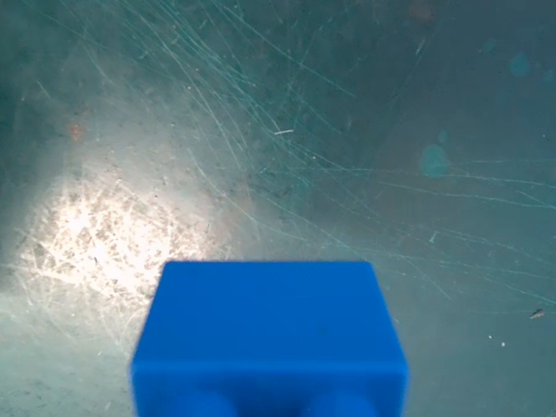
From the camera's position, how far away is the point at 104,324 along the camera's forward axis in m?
0.18

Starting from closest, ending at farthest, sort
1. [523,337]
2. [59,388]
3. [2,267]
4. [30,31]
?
[30,31] < [2,267] < [59,388] < [523,337]

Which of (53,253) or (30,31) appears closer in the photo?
(30,31)

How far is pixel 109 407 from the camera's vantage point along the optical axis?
0.19 meters

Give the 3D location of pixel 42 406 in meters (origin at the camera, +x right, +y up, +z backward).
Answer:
(-0.110, -0.086, -0.189)

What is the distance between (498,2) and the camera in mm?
159

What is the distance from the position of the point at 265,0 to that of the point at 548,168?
0.439 ft

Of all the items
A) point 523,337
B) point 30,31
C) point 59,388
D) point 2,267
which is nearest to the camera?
point 30,31

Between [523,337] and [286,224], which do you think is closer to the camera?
[286,224]

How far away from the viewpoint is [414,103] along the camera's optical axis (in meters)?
0.17

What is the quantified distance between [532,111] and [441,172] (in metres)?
0.04

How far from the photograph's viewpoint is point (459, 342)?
205 millimetres

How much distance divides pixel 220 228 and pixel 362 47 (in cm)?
8.5

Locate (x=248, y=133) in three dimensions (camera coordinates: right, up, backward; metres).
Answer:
(-0.012, 0.027, -0.162)

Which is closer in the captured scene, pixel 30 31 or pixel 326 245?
pixel 30 31

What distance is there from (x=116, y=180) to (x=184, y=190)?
2.7cm

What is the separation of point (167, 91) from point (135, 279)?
75 millimetres

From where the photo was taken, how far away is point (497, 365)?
8.35 inches

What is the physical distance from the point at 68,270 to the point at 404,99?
5.95 inches

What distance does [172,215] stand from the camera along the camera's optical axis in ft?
0.55

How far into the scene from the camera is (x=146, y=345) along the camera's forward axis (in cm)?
6.4

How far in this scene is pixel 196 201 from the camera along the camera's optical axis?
0.17 meters

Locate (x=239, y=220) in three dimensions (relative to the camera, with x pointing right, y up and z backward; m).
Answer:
(-0.017, -0.004, -0.173)
